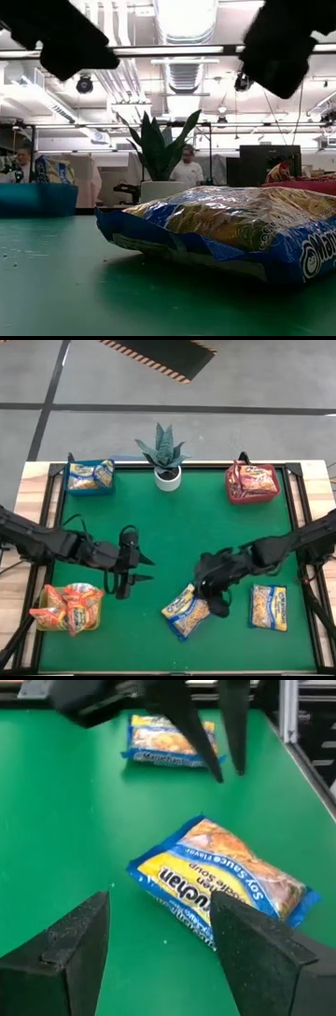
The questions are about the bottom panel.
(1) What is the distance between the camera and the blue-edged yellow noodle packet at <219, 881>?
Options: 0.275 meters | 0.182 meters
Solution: 0.275 meters
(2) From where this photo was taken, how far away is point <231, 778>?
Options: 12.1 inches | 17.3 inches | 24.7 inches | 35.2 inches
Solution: 17.3 inches
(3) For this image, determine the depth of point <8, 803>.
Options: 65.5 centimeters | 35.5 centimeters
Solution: 35.5 centimeters
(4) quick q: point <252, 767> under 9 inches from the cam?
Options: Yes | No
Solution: No
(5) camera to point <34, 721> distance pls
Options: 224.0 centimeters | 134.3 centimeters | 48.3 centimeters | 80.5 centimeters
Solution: 48.3 centimeters
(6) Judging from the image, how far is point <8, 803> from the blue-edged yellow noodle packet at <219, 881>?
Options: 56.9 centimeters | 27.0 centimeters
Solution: 27.0 centimeters
